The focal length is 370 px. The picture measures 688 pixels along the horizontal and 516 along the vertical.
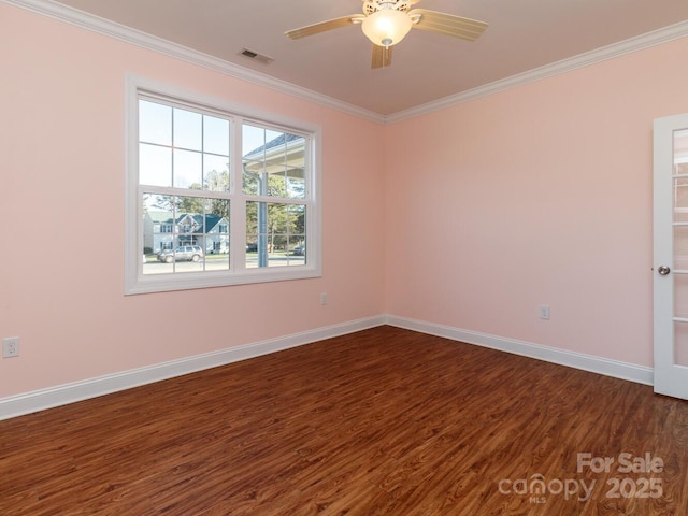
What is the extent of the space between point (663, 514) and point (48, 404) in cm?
357

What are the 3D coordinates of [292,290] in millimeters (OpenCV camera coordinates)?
(-558, 358, 4023)

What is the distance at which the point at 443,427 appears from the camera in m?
2.32

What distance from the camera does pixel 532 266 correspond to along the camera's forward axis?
363 centimetres

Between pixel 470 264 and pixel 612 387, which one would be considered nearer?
pixel 612 387

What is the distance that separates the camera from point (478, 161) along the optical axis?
4016mm

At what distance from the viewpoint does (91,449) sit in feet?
6.79

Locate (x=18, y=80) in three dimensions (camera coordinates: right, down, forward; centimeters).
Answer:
(-217, -119, 245)

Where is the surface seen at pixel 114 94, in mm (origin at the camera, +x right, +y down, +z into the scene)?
(-1763, -1259, 2826)

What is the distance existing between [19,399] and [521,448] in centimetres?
320

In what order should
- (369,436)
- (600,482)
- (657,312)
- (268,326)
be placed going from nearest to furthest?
(600,482)
(369,436)
(657,312)
(268,326)

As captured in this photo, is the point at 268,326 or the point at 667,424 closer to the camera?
the point at 667,424

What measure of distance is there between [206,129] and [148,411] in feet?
8.00

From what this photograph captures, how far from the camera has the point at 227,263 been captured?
359 cm

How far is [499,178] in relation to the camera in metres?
3.86

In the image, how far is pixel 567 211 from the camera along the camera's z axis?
133 inches

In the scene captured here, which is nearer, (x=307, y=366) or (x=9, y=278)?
(x=9, y=278)

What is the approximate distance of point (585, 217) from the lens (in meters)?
3.29

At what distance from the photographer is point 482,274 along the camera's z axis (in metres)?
4.03

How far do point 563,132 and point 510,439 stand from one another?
8.99ft

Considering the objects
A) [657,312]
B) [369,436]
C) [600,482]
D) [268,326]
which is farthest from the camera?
[268,326]

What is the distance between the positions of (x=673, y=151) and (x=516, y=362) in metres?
2.09

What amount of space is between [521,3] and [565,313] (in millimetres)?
2568
